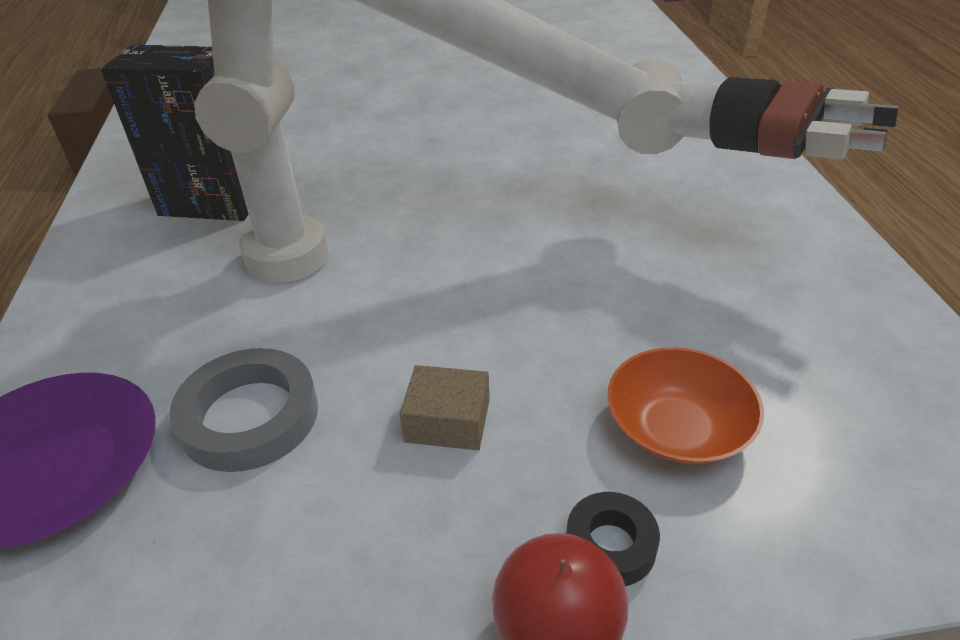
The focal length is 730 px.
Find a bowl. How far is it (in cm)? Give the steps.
Location: (685, 405)
Opposite edges: (610, 380), (759, 430)
Apparent size = sqrt((759 - 610)**2 + (430 - 380)**2) = 157 px
True size ~ 11.8 cm
Distance = focal length * true size / apparent size = 730 * 11.8 / 157 = 54.9 cm
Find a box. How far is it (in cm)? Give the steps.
Location: (173, 131)
Opposite edges: (153, 45), (191, 217)
Apparent size = sqrt((191 - 153)**2 + (217 - 45)**2) = 176 px
True size ~ 18.4 cm
Distance = focal length * true size / apparent size = 730 * 18.4 / 176 = 76.3 cm
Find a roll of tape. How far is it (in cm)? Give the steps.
Location: (254, 441)
Opposite edges: (175, 433), (313, 387)
Apparent size = sqrt((313 - 175)**2 + (433 - 387)**2) = 145 px
True size ~ 11.1 cm
Distance = focal length * true size / apparent size = 730 * 11.1 / 145 = 55.9 cm
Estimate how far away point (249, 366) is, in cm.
62.7
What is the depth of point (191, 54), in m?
0.749
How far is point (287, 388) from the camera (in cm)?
62.7
